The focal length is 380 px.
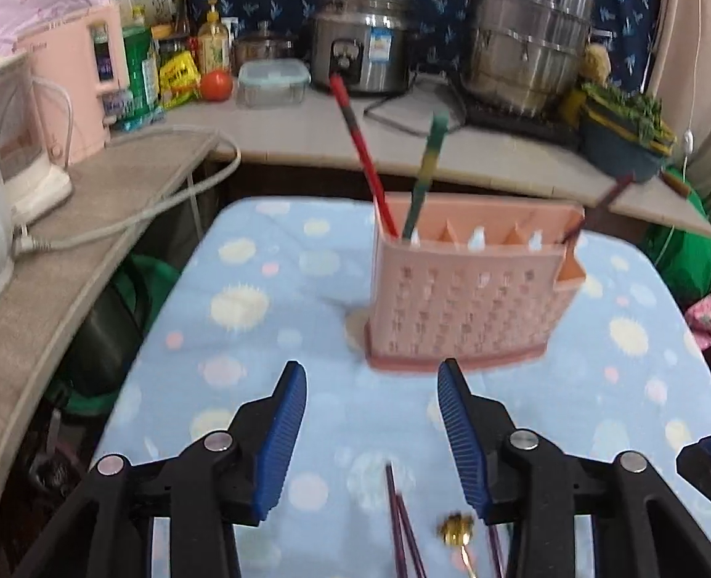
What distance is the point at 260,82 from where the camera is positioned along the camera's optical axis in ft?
2.149

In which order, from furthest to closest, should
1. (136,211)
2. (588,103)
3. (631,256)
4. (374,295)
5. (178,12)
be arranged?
1. (178,12)
2. (588,103)
3. (631,256)
4. (136,211)
5. (374,295)

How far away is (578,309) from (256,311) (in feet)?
1.213

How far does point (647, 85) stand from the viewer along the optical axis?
746mm

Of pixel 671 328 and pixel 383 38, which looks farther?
pixel 383 38

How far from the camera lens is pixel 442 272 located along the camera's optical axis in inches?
10.02

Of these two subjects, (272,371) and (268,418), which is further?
(272,371)

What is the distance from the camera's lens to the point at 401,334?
30.6 cm

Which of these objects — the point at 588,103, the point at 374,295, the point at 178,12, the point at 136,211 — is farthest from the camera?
the point at 178,12

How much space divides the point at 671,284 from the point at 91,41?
4.525ft

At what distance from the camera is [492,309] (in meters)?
0.283

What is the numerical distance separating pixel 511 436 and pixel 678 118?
1.250m

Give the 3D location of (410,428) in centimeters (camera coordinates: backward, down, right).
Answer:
(-29.8, 11.6, 4.4)

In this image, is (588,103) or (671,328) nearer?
(671,328)

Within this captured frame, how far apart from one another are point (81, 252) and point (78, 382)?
255 mm

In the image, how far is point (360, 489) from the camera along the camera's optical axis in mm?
259

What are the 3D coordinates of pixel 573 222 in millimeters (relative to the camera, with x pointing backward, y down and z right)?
(-299, -58, 198)

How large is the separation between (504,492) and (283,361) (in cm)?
29.3

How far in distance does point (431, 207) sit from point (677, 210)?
72.0cm

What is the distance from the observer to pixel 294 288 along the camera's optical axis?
40.7 centimetres

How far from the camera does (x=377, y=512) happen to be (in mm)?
247

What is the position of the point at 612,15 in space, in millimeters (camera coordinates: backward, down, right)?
(-679, -778, 733)

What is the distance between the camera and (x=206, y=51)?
76.0cm
